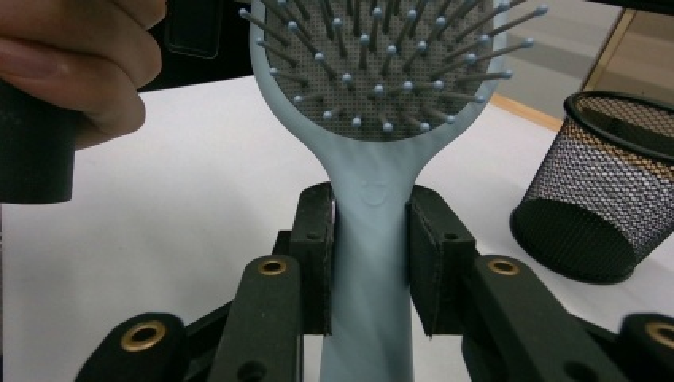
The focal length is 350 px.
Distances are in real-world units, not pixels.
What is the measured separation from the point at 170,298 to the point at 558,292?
23.9 centimetres

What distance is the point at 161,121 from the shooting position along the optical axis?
35.6 cm

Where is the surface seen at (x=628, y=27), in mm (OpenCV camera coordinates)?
(936, -519, 1100)

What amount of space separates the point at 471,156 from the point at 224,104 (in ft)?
0.910

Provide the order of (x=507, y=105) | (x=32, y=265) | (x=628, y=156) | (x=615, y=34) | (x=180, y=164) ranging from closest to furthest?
1. (x=628, y=156)
2. (x=32, y=265)
3. (x=180, y=164)
4. (x=507, y=105)
5. (x=615, y=34)

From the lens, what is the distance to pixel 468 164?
0.334 metres

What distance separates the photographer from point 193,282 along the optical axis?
206mm

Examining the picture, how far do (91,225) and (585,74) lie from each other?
1483 mm

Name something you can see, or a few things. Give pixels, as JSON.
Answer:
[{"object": "handle", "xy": [371, 263]}]

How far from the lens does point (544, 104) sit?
1335 mm

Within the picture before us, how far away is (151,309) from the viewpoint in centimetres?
19.0

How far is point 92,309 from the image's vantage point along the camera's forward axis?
0.612 feet

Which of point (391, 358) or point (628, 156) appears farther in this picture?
point (628, 156)

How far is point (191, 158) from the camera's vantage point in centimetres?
30.9

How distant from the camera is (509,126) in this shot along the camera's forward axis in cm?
40.8

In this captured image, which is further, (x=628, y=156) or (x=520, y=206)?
(x=520, y=206)

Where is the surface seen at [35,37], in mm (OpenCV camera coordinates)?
(-83, -42, 94)

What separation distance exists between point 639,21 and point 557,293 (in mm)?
1318
